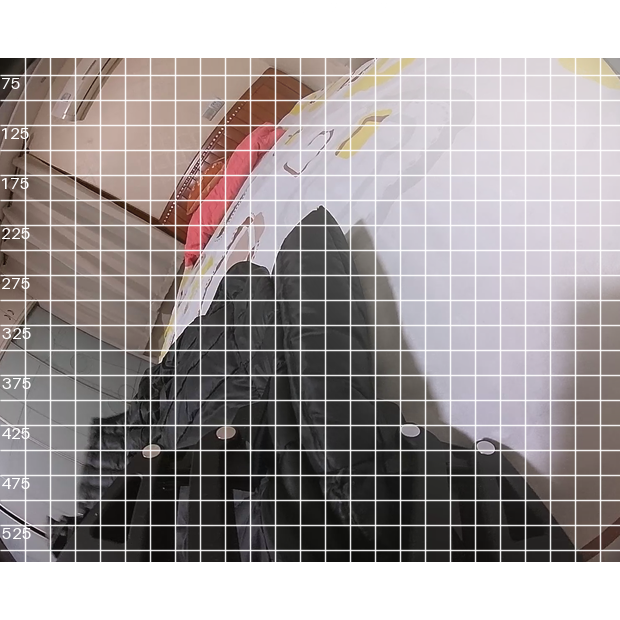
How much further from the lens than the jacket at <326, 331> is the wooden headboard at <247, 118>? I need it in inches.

Something like 46.1 inches.

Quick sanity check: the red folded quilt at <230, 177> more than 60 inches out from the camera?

Nope.

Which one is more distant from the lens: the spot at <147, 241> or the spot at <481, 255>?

That would be the spot at <147, 241>.

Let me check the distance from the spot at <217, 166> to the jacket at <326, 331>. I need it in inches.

approx 54.1 inches

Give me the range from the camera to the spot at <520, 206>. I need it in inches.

That's 3.4 inches.

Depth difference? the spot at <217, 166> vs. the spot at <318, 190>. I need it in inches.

33.9 inches behind.

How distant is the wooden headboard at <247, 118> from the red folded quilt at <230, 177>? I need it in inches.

About 24.1 inches apart.

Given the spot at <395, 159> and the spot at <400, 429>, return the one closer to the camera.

The spot at <400, 429> sits closer.

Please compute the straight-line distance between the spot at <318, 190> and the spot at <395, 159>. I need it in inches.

My estimate is 4.5 inches.

